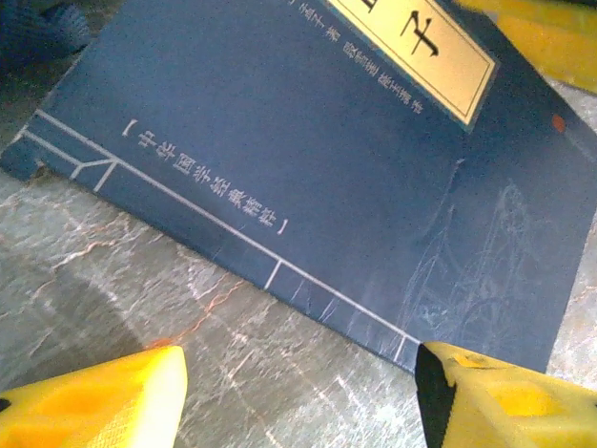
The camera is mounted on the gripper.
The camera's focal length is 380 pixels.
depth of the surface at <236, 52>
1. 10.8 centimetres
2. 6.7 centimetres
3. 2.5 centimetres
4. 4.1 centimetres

1.

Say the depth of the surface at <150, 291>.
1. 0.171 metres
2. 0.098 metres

2.

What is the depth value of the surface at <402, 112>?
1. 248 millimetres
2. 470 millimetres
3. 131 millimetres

3.

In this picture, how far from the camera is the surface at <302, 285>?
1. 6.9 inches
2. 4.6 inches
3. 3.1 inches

2.

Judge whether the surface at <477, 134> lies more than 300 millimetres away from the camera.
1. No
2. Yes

1.

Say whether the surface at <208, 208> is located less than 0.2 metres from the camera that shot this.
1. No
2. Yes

2.

